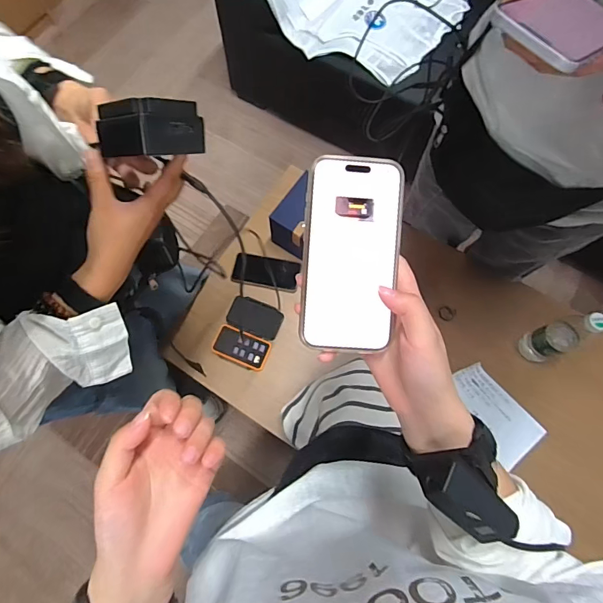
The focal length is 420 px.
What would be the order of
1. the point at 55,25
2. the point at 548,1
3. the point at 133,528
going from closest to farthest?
the point at 133,528
the point at 548,1
the point at 55,25

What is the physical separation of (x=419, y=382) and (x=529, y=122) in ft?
1.36

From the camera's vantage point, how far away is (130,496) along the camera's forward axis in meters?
0.28

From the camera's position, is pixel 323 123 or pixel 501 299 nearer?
pixel 501 299

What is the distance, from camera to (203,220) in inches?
62.31

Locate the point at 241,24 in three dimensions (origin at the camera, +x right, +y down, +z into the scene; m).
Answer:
(-0.211, -0.963, 1.380)

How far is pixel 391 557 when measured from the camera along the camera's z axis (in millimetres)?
325

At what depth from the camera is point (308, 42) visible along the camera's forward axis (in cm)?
128.3

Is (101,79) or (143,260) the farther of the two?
(101,79)

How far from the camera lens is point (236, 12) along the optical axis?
1349 millimetres

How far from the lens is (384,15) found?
127.1 cm

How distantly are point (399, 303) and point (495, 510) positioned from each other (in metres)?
0.15

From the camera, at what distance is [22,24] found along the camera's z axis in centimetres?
170.0

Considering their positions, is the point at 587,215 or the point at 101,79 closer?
the point at 587,215

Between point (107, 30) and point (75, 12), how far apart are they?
0.562 ft

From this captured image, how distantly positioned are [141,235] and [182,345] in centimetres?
54.9

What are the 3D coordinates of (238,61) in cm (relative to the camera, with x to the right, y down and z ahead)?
(-23.9, -91.3, 152.2)

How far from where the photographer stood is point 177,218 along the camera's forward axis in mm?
1528

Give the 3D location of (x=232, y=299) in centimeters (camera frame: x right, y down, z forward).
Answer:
(-16.5, -0.6, 98.5)

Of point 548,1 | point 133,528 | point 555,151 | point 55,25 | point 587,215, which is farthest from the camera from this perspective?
point 55,25

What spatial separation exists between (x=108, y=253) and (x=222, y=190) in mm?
1278

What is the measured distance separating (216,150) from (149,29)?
92.2 cm

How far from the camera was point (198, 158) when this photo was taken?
1.60 metres
